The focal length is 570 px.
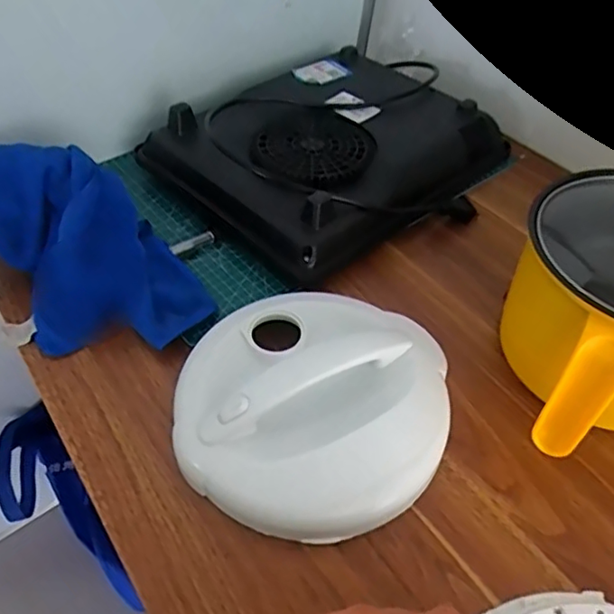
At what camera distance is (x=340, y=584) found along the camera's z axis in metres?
0.361

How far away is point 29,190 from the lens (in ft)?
1.698

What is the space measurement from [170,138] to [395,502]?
17.38 inches

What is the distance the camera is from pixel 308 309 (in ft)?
1.540

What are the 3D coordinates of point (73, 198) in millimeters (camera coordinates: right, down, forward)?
(-199, -93, 489)

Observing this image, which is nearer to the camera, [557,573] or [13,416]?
[557,573]

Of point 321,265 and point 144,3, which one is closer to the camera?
point 321,265

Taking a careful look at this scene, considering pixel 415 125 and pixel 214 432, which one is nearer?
pixel 214 432

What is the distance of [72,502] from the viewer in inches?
37.51

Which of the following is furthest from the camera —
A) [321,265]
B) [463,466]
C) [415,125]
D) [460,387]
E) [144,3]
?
[144,3]

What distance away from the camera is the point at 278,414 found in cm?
39.2

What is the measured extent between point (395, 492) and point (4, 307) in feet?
1.213

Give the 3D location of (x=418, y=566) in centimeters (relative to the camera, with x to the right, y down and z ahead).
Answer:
(7.2, 16.7, 36.8)

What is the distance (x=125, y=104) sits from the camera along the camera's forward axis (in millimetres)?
786

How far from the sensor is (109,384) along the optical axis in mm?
461

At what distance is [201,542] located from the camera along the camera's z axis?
0.377m

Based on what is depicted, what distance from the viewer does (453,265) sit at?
0.561m

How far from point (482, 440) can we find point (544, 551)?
8.4cm

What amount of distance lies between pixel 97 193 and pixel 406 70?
0.469m

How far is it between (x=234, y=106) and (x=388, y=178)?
0.178m

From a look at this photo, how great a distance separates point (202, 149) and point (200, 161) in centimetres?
1.4

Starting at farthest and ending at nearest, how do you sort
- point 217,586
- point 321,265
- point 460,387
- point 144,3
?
point 144,3
point 321,265
point 460,387
point 217,586

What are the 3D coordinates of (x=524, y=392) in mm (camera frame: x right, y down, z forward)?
(175, 69, 462)
